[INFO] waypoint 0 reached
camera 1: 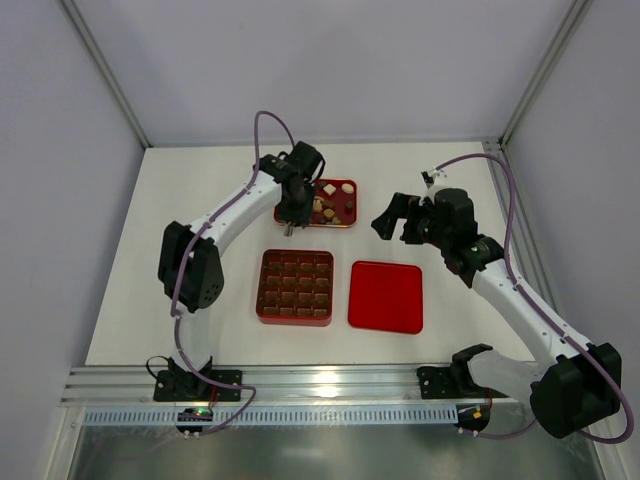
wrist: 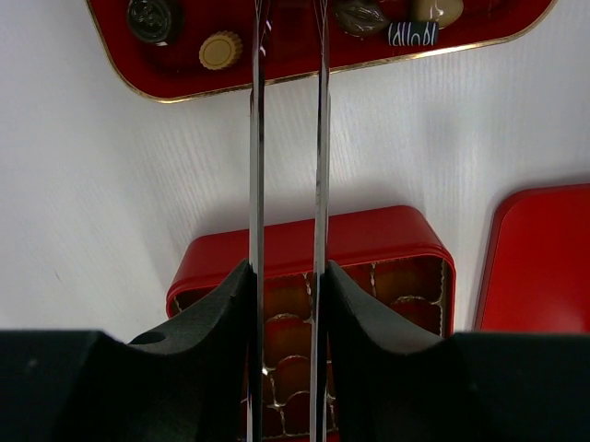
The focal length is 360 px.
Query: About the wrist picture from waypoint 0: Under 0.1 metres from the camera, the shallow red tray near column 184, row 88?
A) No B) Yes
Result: A)
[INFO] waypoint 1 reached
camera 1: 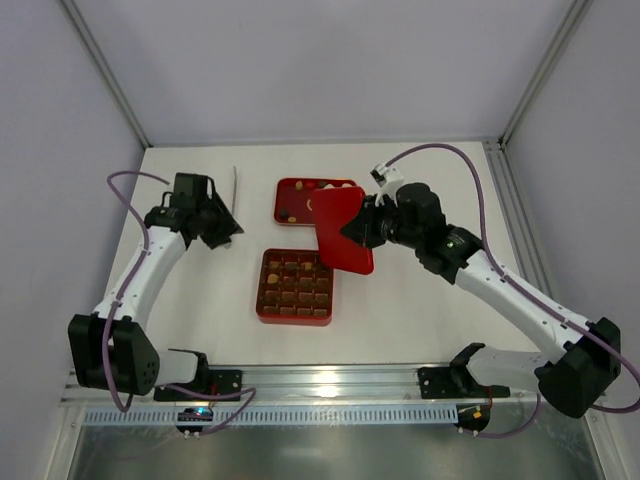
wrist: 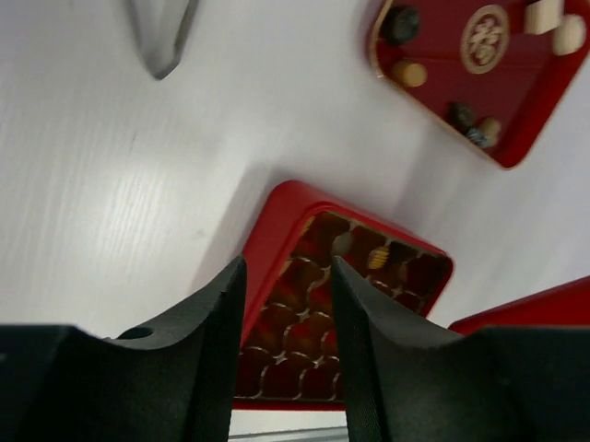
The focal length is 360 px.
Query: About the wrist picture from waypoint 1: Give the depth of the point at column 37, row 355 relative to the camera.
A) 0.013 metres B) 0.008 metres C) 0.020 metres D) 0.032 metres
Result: D)
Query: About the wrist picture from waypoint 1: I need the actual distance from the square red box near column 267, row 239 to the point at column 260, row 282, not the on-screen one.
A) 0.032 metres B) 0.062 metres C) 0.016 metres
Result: A)
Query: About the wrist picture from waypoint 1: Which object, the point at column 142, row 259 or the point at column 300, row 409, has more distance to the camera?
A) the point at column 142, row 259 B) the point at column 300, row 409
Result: B)
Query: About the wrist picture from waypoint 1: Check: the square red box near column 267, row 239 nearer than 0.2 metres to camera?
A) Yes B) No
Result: B)
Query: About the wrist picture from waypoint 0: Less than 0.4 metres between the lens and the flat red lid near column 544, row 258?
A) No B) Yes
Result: B)
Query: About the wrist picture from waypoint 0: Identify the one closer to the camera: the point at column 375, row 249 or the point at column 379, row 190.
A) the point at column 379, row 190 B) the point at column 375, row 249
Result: B)
